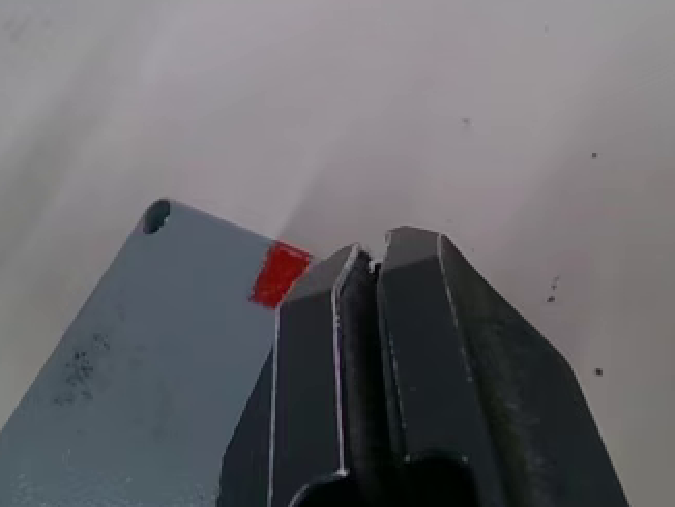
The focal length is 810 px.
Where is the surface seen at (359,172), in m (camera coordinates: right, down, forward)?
(0.005, -0.018, 0.186)

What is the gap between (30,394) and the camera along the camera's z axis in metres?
0.141

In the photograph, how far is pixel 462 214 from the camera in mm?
169

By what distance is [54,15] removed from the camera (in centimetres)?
33.3

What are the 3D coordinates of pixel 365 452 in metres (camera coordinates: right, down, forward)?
(0.002, 0.016, 0.066)

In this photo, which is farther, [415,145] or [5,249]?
[5,249]

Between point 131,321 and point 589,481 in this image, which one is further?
point 131,321

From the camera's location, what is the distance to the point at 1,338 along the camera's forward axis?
241mm

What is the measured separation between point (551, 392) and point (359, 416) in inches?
0.66

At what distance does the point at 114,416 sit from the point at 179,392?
0.040 feet

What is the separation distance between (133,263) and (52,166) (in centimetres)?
14.7

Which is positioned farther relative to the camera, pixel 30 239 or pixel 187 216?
pixel 30 239

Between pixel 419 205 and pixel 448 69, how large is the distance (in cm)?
4.1

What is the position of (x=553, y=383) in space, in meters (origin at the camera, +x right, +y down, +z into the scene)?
(0.019, 0.011, 0.072)

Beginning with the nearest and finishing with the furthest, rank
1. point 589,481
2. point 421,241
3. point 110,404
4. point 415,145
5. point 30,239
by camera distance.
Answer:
1. point 589,481
2. point 421,241
3. point 110,404
4. point 415,145
5. point 30,239

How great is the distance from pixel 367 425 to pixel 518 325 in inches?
0.75

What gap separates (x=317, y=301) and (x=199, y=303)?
57 millimetres

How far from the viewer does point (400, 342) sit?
2.86 inches

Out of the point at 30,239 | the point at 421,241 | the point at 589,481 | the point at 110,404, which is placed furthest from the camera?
the point at 30,239

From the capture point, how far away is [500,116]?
181 mm

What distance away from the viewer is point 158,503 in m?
0.119

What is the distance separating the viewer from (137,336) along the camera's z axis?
0.452ft

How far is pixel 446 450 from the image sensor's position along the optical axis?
62 mm
